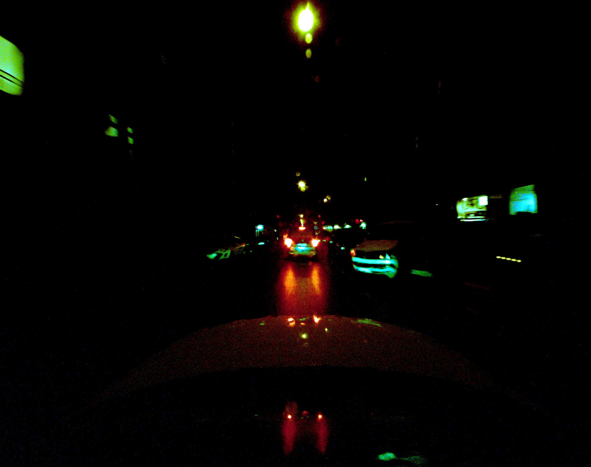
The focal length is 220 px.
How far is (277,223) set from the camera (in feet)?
238

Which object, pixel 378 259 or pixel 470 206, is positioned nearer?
pixel 378 259

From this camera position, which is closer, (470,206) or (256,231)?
(470,206)

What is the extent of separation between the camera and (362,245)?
7515 mm

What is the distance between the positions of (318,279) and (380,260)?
206cm

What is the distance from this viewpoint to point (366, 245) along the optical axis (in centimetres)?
736

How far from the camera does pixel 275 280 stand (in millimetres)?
7491

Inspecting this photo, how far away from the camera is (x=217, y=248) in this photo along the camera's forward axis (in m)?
12.0

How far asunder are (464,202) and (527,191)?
4.18m

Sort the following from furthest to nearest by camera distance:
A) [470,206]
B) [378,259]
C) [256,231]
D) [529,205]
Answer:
[256,231], [470,206], [529,205], [378,259]

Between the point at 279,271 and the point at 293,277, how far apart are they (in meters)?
1.31

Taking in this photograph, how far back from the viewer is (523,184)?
11967 millimetres

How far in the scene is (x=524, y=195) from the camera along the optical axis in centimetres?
1279

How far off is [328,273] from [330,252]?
31.1ft

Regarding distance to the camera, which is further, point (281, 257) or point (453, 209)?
point (453, 209)

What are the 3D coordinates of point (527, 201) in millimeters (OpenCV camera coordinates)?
(13060, -1766, 12680)

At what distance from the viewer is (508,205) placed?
42.0 feet

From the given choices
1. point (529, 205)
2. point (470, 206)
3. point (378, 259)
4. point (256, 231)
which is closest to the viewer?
point (378, 259)

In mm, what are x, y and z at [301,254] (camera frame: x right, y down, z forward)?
(144, 1292, 13082)

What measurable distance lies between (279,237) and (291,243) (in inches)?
1075

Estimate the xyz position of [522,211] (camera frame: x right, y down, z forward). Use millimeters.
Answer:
(12689, -1178, 12613)

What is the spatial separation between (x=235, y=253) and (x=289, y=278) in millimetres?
6454

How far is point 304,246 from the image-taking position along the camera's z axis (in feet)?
43.0
